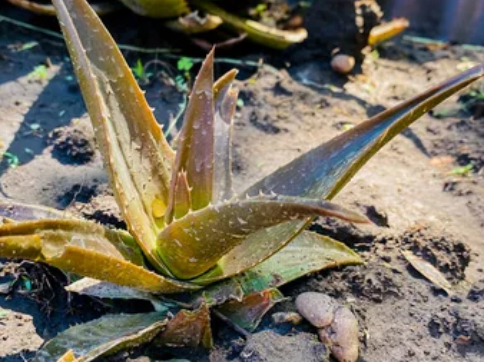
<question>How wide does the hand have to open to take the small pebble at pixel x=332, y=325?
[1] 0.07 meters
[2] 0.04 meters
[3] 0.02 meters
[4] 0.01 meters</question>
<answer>3</answer>
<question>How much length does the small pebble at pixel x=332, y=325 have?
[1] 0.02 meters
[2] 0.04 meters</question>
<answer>2</answer>
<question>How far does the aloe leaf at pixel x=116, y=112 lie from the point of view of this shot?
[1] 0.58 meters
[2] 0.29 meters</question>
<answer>1</answer>
